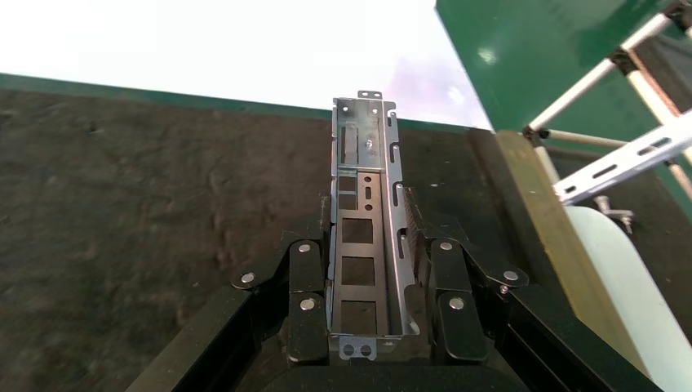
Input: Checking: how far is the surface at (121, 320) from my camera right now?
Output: 15.0cm
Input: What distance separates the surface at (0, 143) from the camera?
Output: 16.6cm
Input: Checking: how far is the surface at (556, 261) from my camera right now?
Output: 25.2cm
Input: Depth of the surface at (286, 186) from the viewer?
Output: 21.4cm
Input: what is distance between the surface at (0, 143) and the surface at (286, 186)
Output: 13.7cm
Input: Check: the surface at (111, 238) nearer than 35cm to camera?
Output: yes
